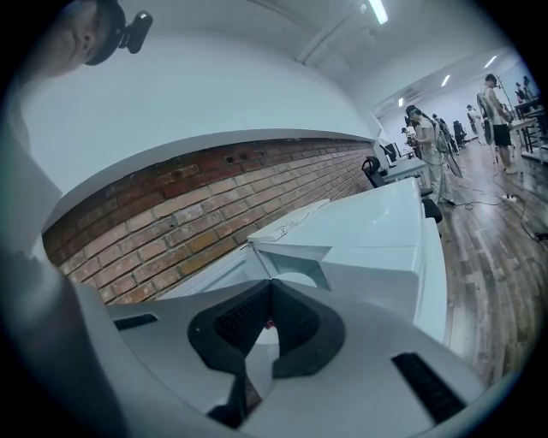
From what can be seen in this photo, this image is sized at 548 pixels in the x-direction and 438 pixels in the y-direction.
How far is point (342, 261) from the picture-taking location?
11.9cm

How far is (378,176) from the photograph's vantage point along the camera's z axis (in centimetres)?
109.7

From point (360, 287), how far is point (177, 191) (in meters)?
0.61

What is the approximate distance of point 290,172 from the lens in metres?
0.77

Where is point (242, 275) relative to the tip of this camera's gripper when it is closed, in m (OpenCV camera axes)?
(-0.099, 0.147, 0.306)

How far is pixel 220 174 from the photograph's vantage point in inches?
21.57

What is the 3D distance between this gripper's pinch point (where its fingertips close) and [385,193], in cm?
28.0

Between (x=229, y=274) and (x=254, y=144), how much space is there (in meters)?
0.66

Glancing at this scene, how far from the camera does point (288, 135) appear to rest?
72.3 centimetres

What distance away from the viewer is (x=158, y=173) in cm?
41.2

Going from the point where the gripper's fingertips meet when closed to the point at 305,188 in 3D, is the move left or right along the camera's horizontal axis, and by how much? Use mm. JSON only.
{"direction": "right", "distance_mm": 208}

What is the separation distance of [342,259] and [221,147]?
67.2cm

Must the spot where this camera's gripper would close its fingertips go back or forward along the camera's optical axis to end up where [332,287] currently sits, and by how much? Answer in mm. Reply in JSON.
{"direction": "forward", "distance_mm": 33}

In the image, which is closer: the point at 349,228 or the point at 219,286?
the point at 349,228

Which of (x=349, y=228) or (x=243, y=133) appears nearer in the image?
(x=349, y=228)

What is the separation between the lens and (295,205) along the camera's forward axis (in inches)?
29.10

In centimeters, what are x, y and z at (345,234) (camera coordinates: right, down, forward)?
(9.9, 2.4, 16.5)

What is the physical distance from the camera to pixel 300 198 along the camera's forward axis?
2.517 ft

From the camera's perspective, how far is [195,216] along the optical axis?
470 millimetres

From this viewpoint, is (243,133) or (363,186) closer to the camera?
(243,133)

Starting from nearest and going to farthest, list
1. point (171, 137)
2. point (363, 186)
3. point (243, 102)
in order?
1. point (171, 137)
2. point (243, 102)
3. point (363, 186)

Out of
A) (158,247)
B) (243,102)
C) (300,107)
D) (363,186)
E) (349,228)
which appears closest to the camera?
(349,228)

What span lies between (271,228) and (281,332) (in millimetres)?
307

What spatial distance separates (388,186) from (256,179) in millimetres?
547

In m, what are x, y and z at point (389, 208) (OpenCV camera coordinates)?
(0.175, -0.014, 0.158)

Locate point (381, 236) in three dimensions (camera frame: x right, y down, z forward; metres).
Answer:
(0.115, 0.021, 0.115)

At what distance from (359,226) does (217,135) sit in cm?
55.4
